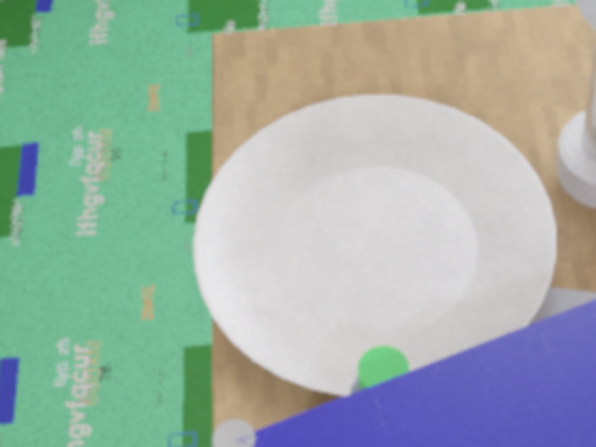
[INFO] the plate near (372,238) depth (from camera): 970 mm.
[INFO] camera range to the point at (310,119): 1015 mm.
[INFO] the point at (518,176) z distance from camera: 971 mm.
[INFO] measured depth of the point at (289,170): 1002 mm.
